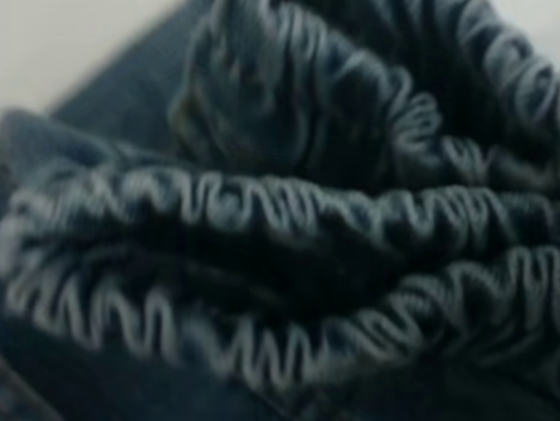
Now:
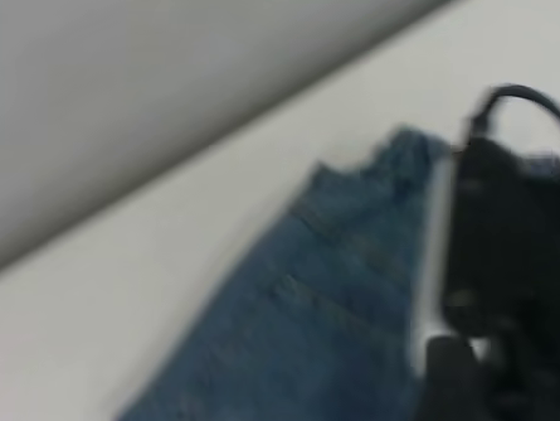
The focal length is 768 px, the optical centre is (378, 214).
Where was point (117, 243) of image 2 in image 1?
out of view
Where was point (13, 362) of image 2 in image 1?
out of view
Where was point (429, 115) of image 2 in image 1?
out of view
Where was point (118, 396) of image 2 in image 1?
out of view
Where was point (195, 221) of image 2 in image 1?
out of view
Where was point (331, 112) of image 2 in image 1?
out of view
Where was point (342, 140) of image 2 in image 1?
out of view
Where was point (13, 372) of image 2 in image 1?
out of view
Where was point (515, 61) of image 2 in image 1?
out of view
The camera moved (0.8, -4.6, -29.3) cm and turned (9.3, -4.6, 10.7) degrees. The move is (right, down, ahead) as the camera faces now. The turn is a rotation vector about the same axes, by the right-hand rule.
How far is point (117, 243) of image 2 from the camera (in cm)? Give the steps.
Match in image 1: out of view, so can't triangulate
Depth by eye ≈ 52.4 cm
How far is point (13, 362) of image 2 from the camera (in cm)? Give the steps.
Match in image 1: out of view, so can't triangulate
Depth by eye ≈ 48.8 cm
